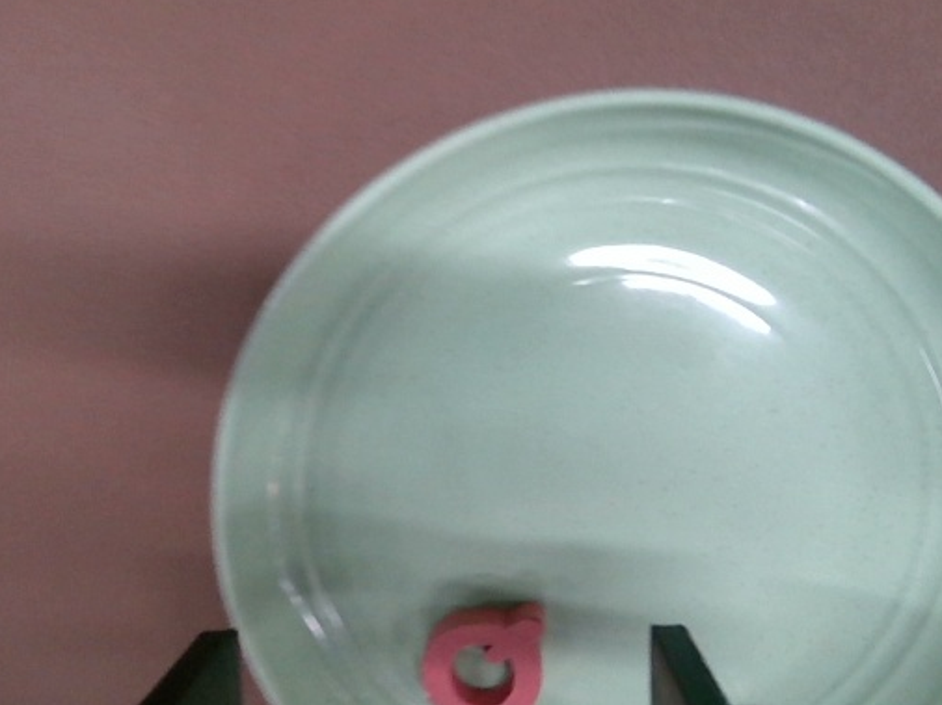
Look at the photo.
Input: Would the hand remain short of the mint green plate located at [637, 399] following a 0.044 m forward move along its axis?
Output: No.
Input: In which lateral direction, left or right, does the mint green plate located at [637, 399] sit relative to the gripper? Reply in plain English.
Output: To center on the mint green plate located at [637, 399], the arm must translate right.
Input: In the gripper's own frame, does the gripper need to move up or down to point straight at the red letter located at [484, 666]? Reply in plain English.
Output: In the end effector's frame, pointing straight at the red letter located at [484, 666] requires the gripper to move down.
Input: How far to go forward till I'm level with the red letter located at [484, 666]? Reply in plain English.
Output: The axial distance from the jaws to the red letter located at [484, 666] is 29 mm.
